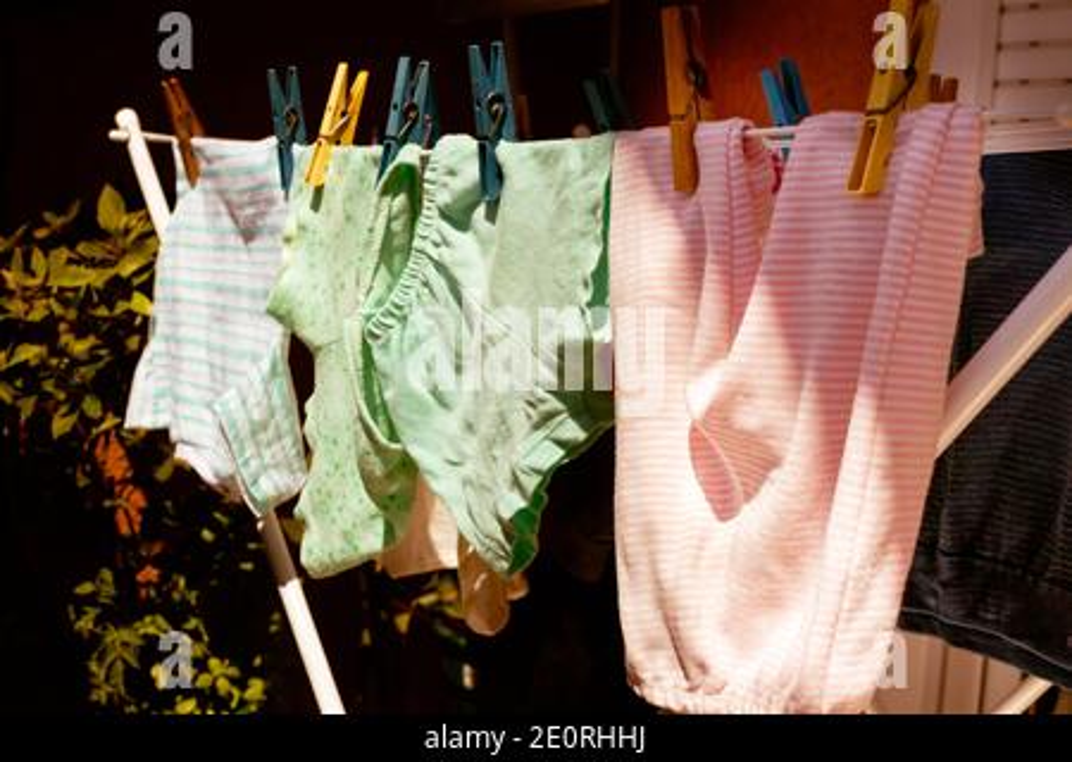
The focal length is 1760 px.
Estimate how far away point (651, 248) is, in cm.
80.9
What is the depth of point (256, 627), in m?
1.328
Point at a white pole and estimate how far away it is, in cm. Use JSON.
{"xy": [270, 520], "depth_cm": 111.1}
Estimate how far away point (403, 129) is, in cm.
90.7
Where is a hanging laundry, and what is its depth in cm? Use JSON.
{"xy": [777, 406], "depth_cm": 78.4}
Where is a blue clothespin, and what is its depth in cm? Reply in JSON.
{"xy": [491, 113], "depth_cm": 86.1}
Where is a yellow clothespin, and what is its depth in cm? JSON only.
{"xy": [337, 122], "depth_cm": 94.2}
